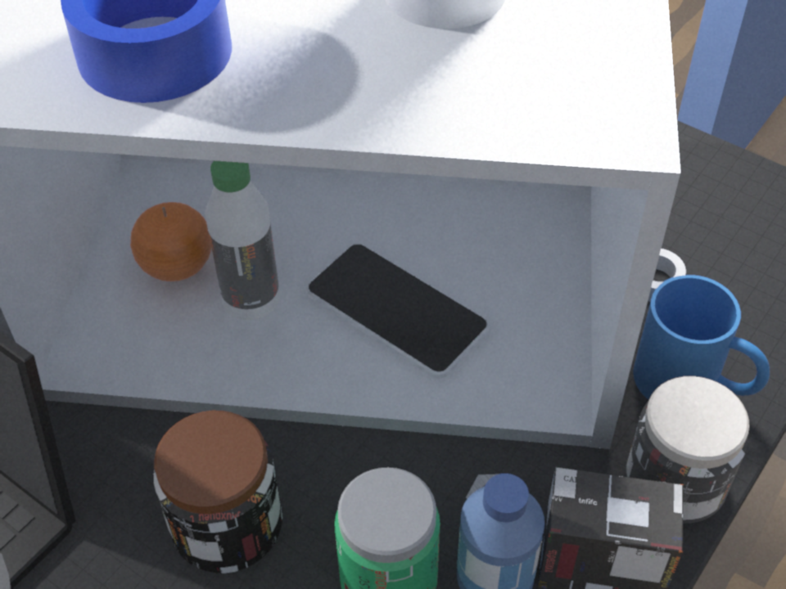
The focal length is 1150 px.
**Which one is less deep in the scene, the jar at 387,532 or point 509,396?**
the jar at 387,532

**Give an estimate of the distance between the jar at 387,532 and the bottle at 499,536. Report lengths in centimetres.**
7.6 centimeters

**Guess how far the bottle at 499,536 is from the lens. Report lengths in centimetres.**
77.3 centimeters

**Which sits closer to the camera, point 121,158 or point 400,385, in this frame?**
point 400,385

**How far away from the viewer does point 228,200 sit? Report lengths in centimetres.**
89.9 centimeters

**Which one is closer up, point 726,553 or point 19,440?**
point 19,440

